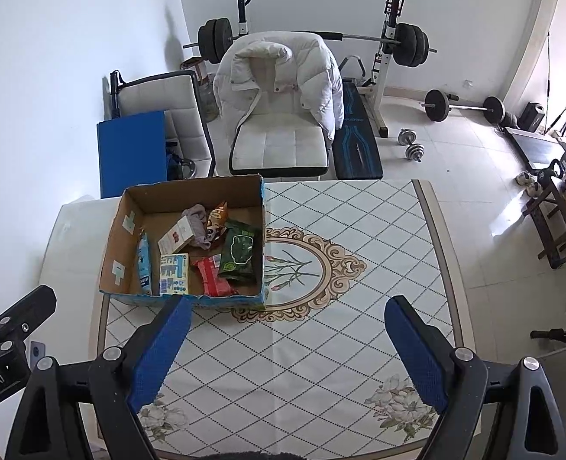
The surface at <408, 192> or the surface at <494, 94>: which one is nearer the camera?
The surface at <408, 192> is closest.
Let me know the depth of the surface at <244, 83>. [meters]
1.079 metres or so.
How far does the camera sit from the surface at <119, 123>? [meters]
Roughly 0.858 metres.
